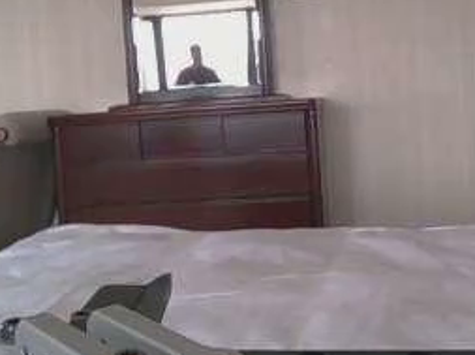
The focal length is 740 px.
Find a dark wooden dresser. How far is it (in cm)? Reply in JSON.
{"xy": [222, 164], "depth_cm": 312.3}
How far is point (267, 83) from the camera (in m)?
3.542
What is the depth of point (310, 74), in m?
3.570
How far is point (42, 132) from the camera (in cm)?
313.0
